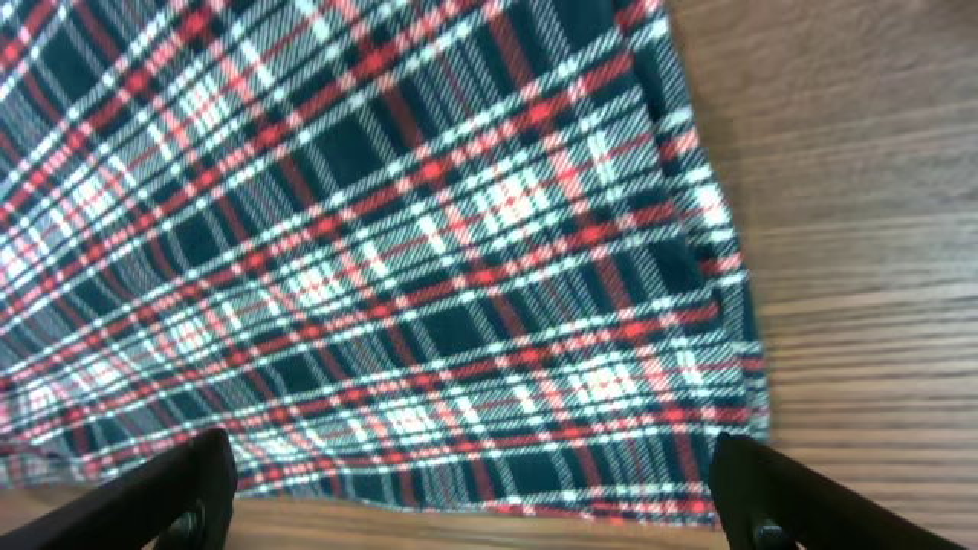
The tool-frame vertical offset from the gripper line to the plaid garment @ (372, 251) comes out to 0.4 cm up.
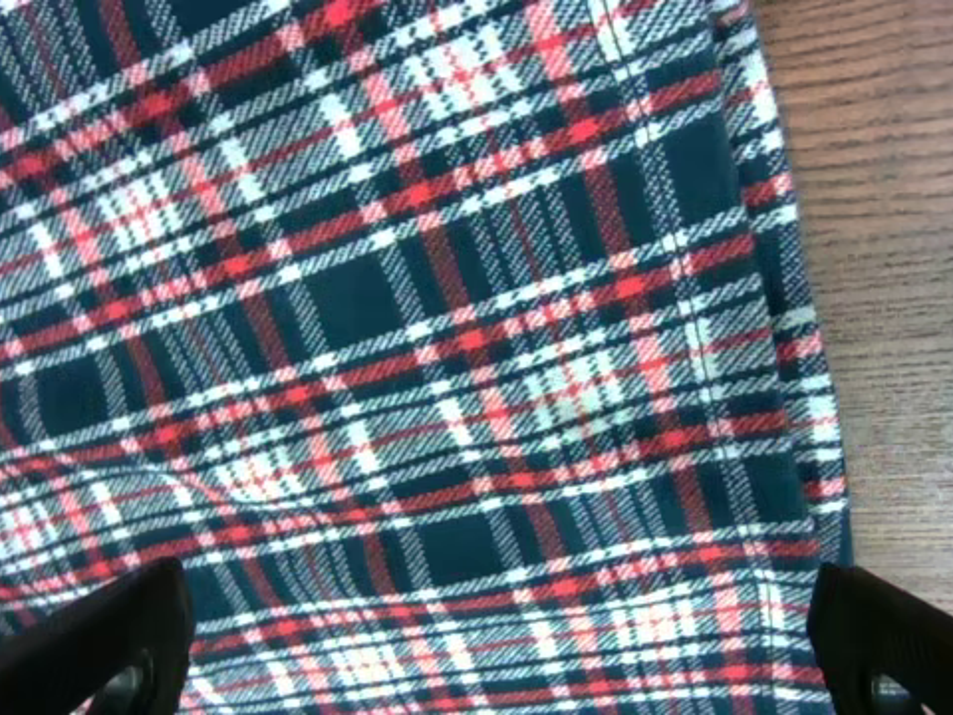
The tool-frame vertical offset from the gripper line to the plaid @ (352, 320) comes out to 1.4 cm up.
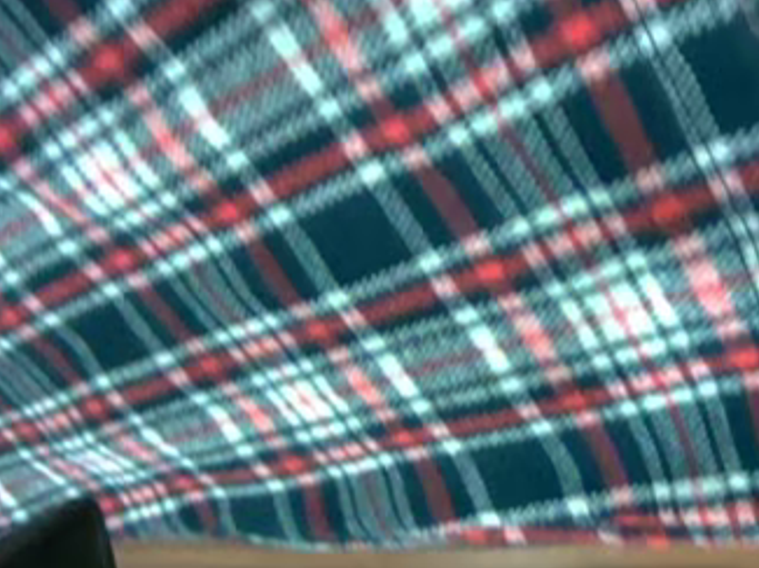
The tool-frame vertical offset from the gripper line to the plaid @ (323, 225) comes out to 1.1 cm up.
